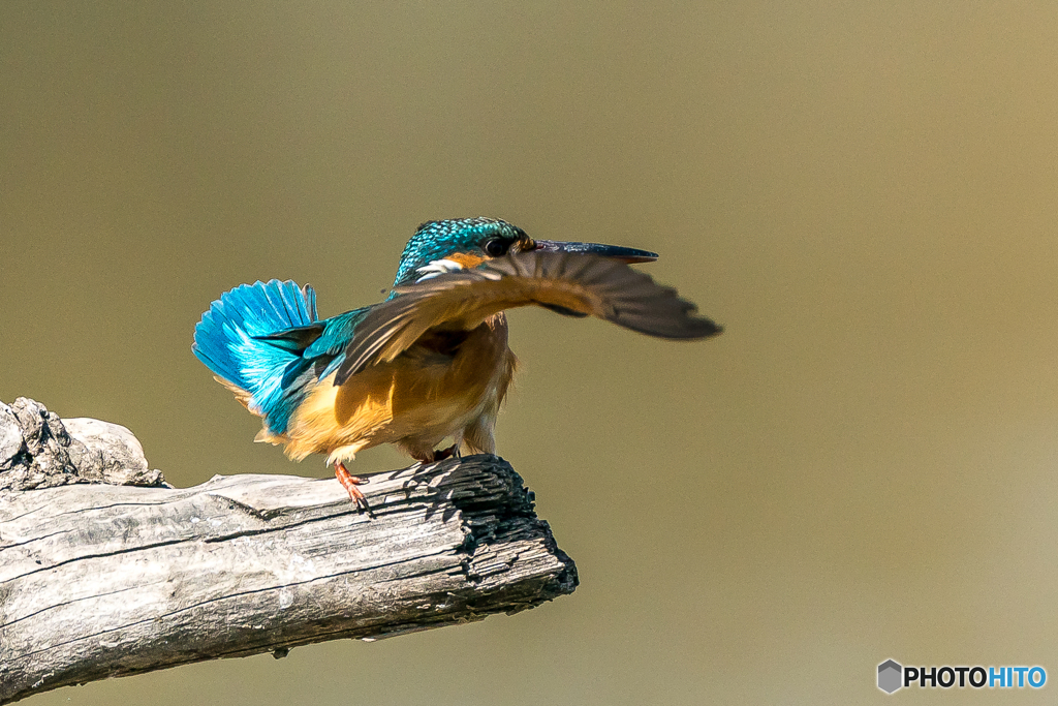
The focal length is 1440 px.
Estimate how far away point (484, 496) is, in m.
0.41
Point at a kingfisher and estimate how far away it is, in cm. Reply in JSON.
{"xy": [421, 341], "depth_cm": 42.8}
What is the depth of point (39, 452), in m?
0.43
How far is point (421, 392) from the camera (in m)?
0.43
